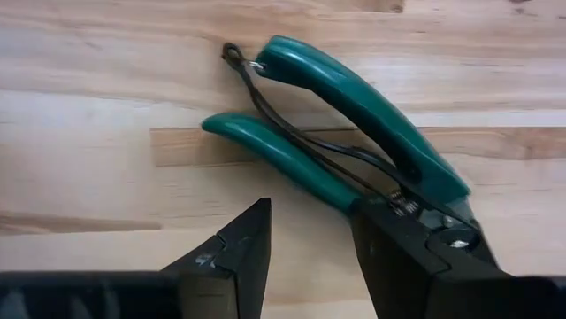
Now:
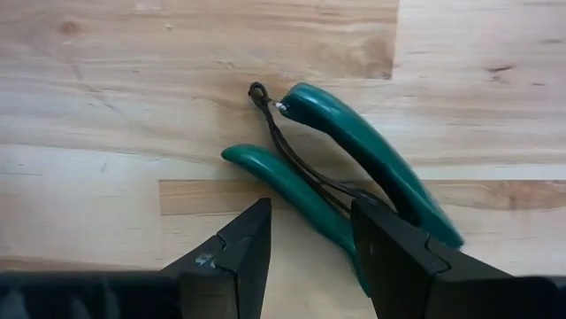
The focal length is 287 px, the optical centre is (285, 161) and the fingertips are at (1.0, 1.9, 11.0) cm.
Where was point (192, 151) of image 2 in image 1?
[184, 96]
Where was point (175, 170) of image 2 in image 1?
[167, 117]
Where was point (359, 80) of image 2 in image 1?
[366, 13]
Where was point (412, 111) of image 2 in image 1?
[423, 49]
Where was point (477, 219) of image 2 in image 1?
[489, 169]
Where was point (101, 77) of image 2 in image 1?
[78, 11]
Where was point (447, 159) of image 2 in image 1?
[460, 104]
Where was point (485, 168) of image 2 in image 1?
[502, 114]
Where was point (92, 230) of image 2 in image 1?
[82, 184]
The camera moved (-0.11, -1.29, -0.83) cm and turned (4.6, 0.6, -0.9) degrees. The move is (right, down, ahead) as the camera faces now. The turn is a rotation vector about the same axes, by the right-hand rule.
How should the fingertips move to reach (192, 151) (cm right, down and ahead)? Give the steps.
In image 1: (184, 96)
Lens distortion: small
Corrected for the turn = (184, 96) rotated by (-4.6, -0.6, 0.9) degrees = (183, 118)
Shift in y = 118 - 151 = -33 px
Pixels from centre = 118 - 161 = -43 px
Depth = (focal length × move down - pixels from centre × move ahead) / shift = (287 × (-1.29) - (-43) × (-0.83)) / (-33) = (-370.23 - 35.69) / (-33) = -405.92 / (-33) = 12.3 cm
Right of the camera = (x - centre x) × depth / focal length = (192 - 285) × 12.3 / 287 = -4.0 cm
Down from the camera = (y - centre y) × depth / focal length = (151 - 161) × 12.3 / 287 = -0.4 cm
Offset = (right, down, depth) - fingertips = (-4.0, -0.4, 12.3) - (1.0, 1.9, 11.0) = (-5.0, -2.3, 1.3) cm
Between the fingers? no
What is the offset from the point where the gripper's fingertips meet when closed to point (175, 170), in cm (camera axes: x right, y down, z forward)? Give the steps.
In image 1: (167, 117)
Lens distortion: small
Corrected for the turn = (167, 117) rotated by (-4.6, -0.6, 0.9) degrees = (165, 138)
Shift in y = 138 - 170 = -32 px
Pixels from centre = 138 - 161 = -23 px
Depth = (focal length × move down - pixels from centre × move ahead) / shift = (287 × (-1.29) - (-23) × (-0.83)) / (-32) = (-370.23 - 19.09) / (-32) = -389.32 / (-32) = 12.2 cm
Right of the camera = (x - centre x) × depth / focal length = (175 - 285) × 12.2 / 287 = -4.7 cm
Down from the camera = (y - centre y) × depth / focal length = (170 - 161) × 12.2 / 287 = 0.4 cm
Offset = (right, down, depth) - fingertips = (-4.7, 0.4, 12.2) - (1.0, 1.9, 11.0) = (-5.7, -1.5, 1.2) cm
Between the fingers? no
